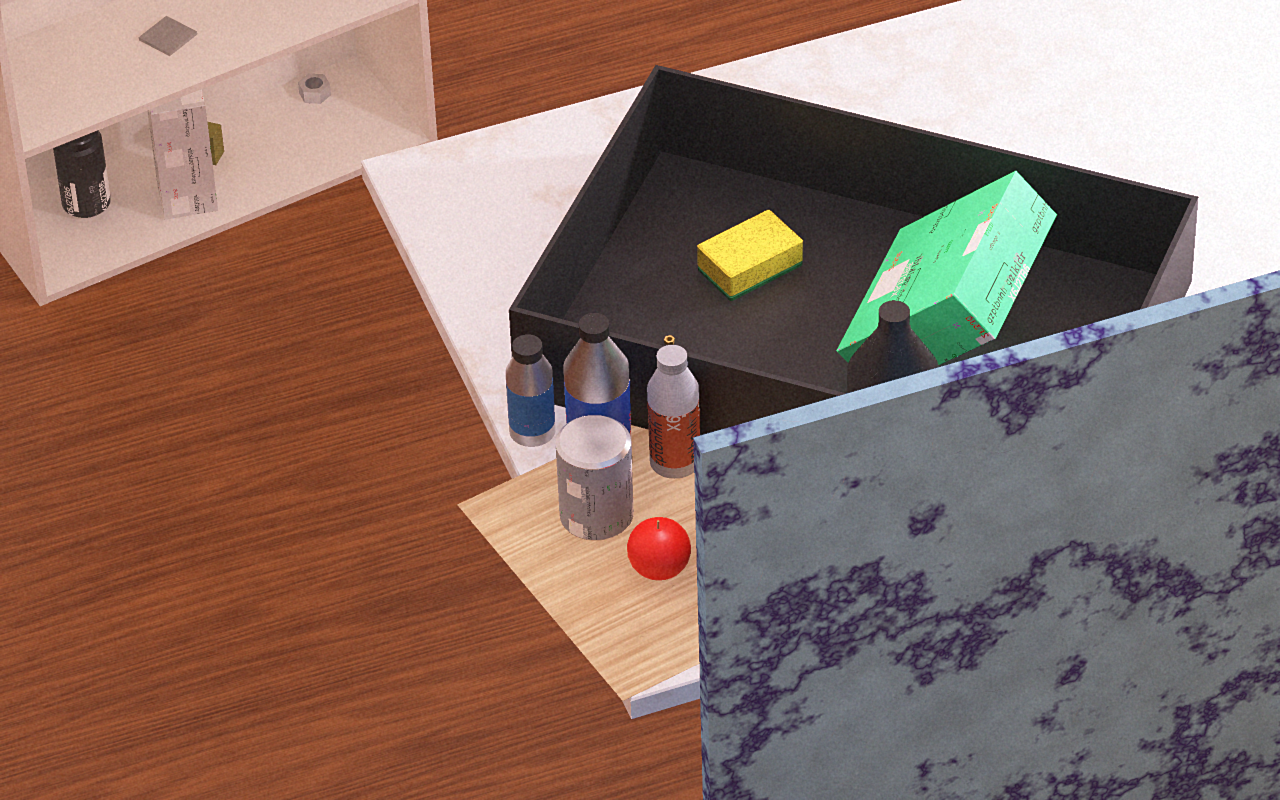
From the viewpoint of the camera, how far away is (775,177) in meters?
4.970

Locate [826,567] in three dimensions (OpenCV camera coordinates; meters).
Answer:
(0.162, 0.146, 4.044)

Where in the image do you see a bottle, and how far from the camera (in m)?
[672, 414], 4.600 m

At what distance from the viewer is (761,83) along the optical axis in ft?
16.693

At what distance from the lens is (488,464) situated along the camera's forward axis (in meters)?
5.856

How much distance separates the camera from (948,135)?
16.468 ft

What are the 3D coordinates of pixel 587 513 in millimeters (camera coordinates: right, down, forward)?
(-52, 112, 4576)

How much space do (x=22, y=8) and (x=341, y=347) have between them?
0.606 meters

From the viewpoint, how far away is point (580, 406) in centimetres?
458.7

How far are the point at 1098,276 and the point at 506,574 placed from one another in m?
1.135

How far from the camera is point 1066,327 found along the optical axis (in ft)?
15.749

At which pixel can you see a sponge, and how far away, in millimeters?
(749,255), 4836 millimeters

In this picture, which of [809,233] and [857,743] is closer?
[857,743]

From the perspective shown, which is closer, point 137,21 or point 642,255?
point 642,255

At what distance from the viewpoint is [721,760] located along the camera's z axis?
13.685ft

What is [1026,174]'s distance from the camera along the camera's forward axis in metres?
4.827

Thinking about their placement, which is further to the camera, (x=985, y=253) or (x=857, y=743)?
(x=985, y=253)

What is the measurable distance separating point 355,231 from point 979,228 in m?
1.655

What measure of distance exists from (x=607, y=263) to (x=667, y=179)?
14.4 centimetres
